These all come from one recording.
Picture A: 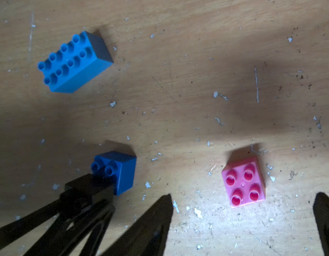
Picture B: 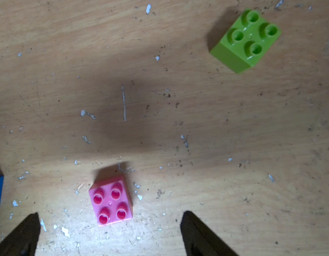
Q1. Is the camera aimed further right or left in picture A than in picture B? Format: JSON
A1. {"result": "left"}

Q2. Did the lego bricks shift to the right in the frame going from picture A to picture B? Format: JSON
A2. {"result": "no"}

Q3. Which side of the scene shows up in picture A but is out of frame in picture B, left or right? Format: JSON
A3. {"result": "left"}

